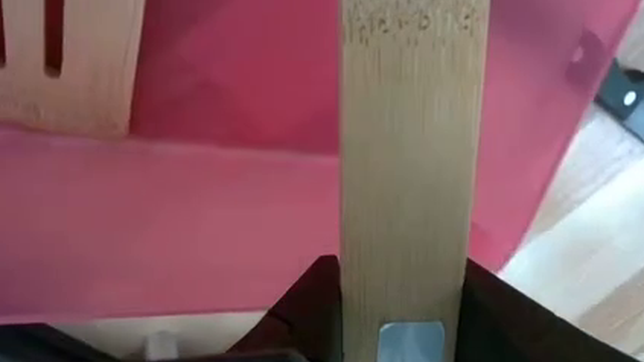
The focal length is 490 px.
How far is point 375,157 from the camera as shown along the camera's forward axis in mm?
79

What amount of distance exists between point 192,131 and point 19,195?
2.11 inches

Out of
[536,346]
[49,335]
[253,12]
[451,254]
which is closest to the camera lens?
[536,346]

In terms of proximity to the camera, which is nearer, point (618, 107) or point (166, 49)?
point (166, 49)

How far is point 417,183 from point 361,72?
0.02 metres

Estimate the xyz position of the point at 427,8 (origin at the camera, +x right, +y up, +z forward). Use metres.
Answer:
(0.016, 0.026, 0.072)

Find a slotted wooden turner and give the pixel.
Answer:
(25, 20)

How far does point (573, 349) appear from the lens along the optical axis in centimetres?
6.2

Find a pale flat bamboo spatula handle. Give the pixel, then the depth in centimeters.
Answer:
(414, 143), 7.8 centimeters

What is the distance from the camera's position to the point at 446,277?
0.09 metres

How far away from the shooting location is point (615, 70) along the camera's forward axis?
0.19 meters

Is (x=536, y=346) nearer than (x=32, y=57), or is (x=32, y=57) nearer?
(x=536, y=346)

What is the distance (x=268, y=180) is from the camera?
0.586ft

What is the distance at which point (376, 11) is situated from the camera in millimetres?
73

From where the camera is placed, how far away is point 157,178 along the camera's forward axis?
0.545 feet

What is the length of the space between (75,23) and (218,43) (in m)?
0.04

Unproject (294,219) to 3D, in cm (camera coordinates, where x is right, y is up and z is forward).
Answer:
(-1.0, -1.5, 18.6)

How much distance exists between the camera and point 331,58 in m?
0.16

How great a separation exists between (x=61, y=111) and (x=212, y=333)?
109mm
